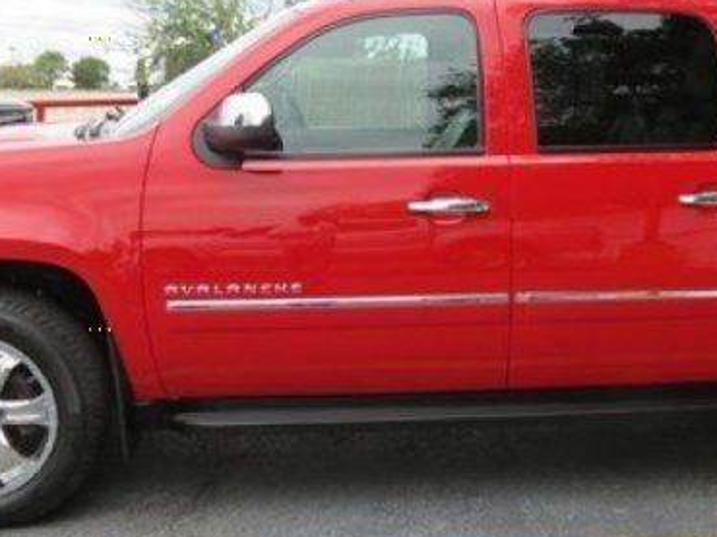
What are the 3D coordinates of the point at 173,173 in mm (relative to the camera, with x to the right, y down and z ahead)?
(-622, -324, 3822)

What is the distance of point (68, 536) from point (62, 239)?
106 centimetres

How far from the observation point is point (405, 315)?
387 cm

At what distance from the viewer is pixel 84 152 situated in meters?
3.87

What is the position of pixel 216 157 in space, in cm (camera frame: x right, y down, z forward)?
(-48, -38, 382)

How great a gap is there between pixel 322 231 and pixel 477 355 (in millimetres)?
716

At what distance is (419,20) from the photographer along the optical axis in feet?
13.0

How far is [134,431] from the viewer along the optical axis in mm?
4131

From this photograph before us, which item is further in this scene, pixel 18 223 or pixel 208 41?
pixel 208 41

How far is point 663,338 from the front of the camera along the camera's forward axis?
394 cm

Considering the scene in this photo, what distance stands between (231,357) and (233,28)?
1767 centimetres

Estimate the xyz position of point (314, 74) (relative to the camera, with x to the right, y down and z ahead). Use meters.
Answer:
(-0.15, -0.69, 3.94)

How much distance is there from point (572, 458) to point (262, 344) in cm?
151

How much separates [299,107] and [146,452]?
179 cm

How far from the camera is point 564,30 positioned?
3.96 meters

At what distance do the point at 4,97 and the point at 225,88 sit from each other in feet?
41.7

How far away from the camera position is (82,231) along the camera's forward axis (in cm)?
382

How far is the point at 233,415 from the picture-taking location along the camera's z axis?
399 centimetres

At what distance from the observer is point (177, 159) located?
3.83 metres

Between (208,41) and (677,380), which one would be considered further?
(208,41)
